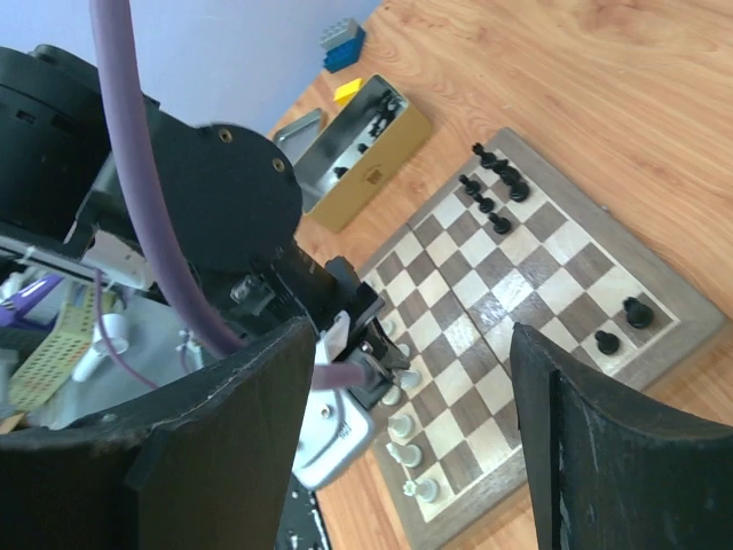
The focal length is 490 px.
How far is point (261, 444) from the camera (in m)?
0.105
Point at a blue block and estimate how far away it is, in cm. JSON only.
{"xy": [344, 54], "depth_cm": 79.7}
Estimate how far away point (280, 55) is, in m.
0.834
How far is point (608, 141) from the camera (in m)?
0.453
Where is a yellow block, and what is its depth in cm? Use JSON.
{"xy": [347, 91], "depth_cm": 72.1}
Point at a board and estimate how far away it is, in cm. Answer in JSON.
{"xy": [465, 281], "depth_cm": 45.4}
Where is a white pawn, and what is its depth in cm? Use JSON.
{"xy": [422, 489], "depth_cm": 38.7}
